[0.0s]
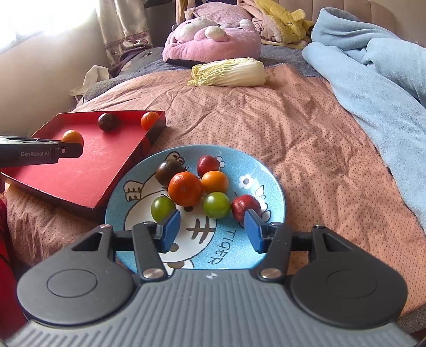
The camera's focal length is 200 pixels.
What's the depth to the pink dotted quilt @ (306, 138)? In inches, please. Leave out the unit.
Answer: 12.1
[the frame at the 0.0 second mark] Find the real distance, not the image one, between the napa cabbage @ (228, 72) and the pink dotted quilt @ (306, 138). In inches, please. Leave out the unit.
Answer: 10.6
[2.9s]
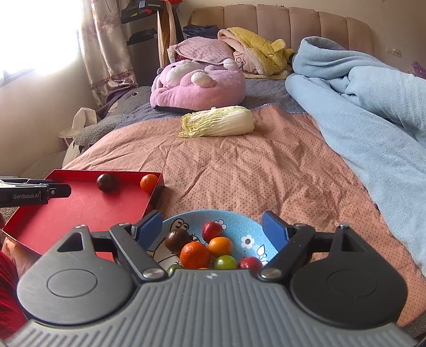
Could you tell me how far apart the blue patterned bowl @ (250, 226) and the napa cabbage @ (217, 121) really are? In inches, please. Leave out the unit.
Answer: 12.2
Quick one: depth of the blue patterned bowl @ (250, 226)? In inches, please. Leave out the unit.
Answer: 11.0
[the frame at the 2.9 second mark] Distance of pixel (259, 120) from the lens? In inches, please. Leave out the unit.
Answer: 22.4
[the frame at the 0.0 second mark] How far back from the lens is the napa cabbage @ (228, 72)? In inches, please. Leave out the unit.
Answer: 18.1
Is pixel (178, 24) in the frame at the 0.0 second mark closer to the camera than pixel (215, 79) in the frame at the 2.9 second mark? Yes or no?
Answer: no
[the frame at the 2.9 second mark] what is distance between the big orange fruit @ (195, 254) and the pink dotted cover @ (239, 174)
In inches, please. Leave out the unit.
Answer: 7.8
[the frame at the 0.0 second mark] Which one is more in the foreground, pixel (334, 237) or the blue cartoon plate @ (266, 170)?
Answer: pixel (334, 237)
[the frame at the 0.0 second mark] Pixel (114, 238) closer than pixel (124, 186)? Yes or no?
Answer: yes
